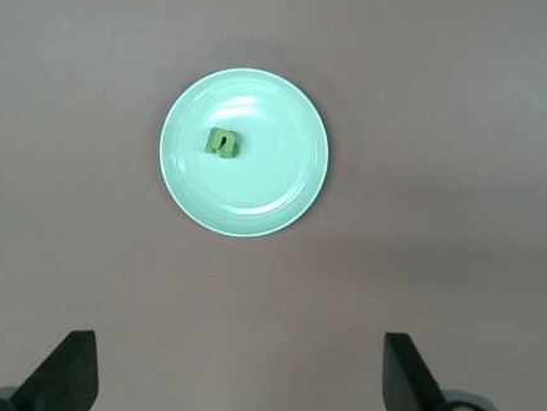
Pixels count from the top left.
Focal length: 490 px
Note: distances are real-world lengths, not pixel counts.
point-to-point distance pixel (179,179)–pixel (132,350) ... 243 millimetres
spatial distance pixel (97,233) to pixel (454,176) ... 452 millimetres
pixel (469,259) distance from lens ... 610 millimetres
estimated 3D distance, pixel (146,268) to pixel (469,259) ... 408 millimetres
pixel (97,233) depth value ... 625 millimetres
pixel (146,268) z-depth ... 631 millimetres
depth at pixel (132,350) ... 654 millimetres
